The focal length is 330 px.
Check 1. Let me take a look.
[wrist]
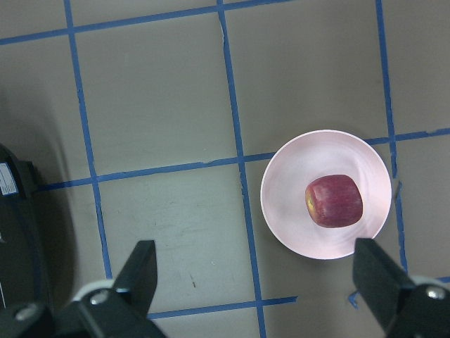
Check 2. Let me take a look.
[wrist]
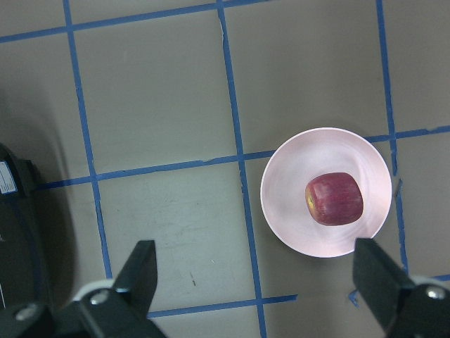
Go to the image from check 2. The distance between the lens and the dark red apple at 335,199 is 44.3 cm.
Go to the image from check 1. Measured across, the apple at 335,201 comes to 7.7 cm.
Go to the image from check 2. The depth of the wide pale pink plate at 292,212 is 51.8 cm.
